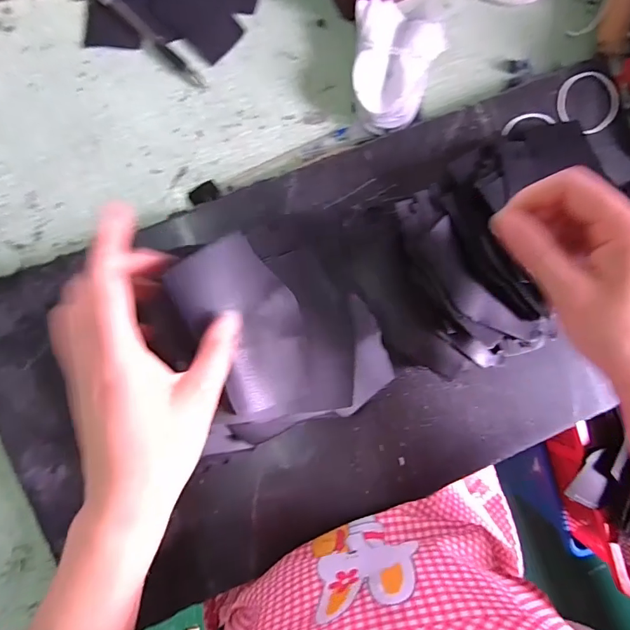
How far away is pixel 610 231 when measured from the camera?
0.21m

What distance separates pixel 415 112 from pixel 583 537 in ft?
2.19

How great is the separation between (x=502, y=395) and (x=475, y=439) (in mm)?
45

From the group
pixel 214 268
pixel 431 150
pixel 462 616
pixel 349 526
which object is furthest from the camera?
pixel 431 150

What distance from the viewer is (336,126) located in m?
0.40

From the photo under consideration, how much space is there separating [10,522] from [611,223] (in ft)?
1.57

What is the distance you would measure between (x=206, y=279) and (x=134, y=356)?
0.06 m

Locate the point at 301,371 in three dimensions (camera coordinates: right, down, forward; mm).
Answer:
(-8, 41, 314)

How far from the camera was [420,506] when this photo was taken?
0.35 metres

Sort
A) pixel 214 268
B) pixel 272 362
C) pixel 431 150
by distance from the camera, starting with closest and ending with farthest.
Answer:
1. pixel 214 268
2. pixel 272 362
3. pixel 431 150

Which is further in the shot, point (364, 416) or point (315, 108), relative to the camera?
point (315, 108)

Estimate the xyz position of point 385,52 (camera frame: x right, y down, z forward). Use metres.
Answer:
(0.063, -0.224, 0.377)

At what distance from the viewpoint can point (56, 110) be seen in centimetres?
39.6

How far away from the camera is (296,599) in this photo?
10.87 inches

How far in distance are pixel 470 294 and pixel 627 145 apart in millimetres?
228

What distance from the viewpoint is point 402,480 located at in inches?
14.14

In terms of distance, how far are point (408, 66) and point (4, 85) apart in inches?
13.30

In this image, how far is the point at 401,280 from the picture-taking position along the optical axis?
0.34 m

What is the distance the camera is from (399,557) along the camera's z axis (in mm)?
268

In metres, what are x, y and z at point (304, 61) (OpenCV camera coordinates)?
(-0.006, -0.228, 0.405)

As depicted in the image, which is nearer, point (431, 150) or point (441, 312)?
point (441, 312)

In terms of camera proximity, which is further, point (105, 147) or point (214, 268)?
point (105, 147)

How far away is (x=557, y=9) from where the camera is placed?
422 millimetres
